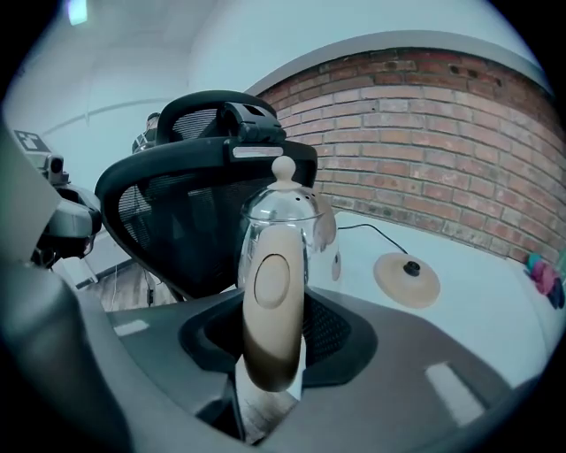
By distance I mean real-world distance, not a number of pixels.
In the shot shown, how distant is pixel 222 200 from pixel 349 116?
0.59 metres

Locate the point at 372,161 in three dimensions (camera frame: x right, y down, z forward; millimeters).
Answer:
(354, -232, 444)

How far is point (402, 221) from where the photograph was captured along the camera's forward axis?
426 millimetres

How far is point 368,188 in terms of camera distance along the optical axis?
1.605 ft

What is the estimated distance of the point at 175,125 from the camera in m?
0.18

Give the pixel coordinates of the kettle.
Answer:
(286, 213)

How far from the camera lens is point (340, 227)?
451 millimetres

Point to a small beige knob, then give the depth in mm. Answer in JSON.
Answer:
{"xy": [284, 168], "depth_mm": 125}

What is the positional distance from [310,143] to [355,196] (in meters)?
0.34

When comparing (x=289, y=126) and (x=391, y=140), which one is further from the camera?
(x=289, y=126)

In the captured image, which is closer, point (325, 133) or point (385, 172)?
point (385, 172)

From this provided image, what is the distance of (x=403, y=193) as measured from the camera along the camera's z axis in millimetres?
398

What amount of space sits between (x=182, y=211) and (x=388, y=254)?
452 mm

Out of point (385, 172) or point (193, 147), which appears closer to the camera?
point (193, 147)

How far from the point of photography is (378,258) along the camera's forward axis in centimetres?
28.2

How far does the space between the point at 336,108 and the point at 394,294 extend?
0.68 m

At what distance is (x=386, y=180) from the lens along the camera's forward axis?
42.9 cm

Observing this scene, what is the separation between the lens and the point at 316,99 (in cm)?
49.5

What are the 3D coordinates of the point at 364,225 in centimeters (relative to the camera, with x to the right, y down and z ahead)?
(30.6, 1.8, 45.3)
